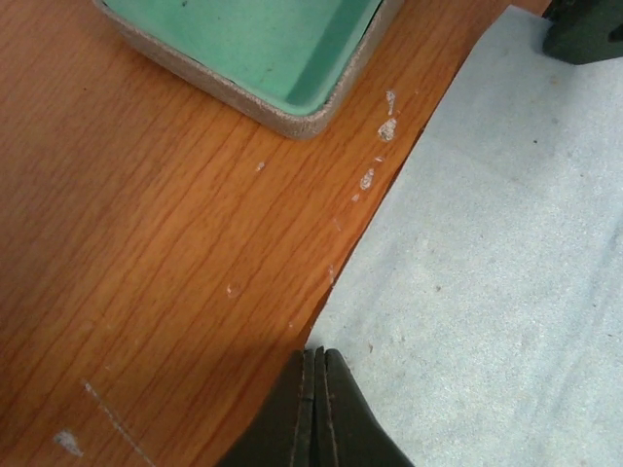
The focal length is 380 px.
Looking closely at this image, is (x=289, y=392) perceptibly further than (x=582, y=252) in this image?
No

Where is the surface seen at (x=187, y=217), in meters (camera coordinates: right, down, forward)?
(-0.032, -0.005, 0.102)

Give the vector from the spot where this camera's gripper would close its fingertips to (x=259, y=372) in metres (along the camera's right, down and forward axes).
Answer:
(-0.014, 0.000, 0.003)

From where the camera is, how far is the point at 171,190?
0.10 metres

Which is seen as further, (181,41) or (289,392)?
(181,41)

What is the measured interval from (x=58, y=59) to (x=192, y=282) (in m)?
0.07

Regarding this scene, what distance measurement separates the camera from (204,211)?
4.02 inches

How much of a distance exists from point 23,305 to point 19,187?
0.03 meters

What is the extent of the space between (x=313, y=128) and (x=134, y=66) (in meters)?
0.06

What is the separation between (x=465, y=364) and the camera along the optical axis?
0.327 ft

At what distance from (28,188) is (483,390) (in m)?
0.13

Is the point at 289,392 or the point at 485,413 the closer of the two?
the point at 289,392

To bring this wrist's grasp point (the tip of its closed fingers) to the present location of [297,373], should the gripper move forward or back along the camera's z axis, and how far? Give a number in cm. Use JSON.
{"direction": "back", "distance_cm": 1.7}

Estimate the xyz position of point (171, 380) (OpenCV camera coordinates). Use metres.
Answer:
(-0.035, 0.037, 0.096)

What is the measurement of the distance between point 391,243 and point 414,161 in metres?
0.02

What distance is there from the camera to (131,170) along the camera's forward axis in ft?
0.34

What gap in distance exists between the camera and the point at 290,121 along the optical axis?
0.09 metres

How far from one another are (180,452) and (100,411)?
0.02m

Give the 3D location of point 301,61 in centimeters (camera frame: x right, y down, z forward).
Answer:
(-0.2, -4.9, 10.7)

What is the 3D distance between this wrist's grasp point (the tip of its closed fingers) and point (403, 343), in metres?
0.03

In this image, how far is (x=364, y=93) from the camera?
10.9 centimetres

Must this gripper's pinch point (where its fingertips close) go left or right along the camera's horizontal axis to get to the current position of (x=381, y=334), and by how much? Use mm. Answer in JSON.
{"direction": "right", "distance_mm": 18}

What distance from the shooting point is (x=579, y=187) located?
0.353 ft

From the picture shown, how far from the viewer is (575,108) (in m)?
0.11

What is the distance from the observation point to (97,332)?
0.10m
